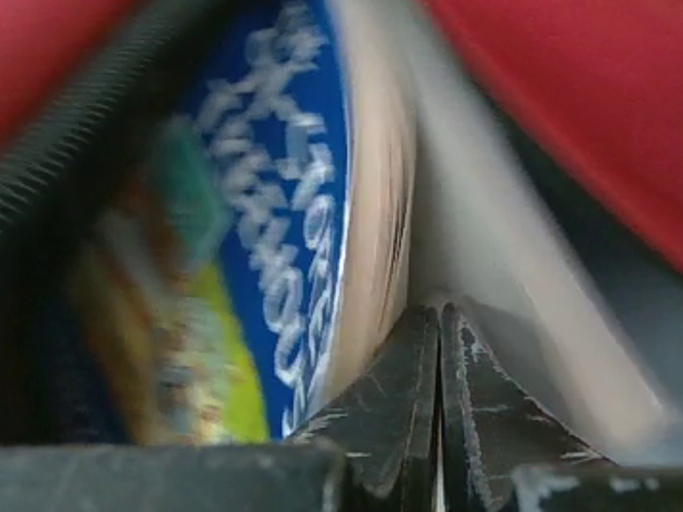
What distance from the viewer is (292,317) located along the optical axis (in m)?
0.152

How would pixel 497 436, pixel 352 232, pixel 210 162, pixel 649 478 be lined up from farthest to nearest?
1. pixel 210 162
2. pixel 352 232
3. pixel 497 436
4. pixel 649 478

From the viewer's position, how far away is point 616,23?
0.500 ft

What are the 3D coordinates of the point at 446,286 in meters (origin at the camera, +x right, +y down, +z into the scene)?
(0.020, 0.006, 0.144)

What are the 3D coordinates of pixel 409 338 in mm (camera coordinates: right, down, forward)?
(11, 13, 123)

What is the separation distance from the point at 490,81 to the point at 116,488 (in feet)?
0.409

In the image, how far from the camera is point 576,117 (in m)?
0.150

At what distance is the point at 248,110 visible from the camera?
0.159 meters

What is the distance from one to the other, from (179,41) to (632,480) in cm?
12.9

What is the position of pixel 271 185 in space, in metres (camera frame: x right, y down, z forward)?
(-0.014, -0.014, 0.156)

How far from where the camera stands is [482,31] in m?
0.145

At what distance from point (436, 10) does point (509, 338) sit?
65 mm

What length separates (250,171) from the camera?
160 millimetres

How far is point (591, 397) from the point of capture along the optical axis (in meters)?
0.135

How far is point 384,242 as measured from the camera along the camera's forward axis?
136 millimetres

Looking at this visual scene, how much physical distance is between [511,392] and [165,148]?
107mm

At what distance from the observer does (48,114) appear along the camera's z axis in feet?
0.407

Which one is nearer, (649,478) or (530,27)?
(649,478)

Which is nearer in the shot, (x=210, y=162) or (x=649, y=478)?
(x=649, y=478)

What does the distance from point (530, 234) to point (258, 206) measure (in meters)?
0.056

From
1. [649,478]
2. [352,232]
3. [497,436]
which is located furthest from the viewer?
[352,232]

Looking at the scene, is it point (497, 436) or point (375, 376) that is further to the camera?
point (375, 376)

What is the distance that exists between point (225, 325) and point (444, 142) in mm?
63
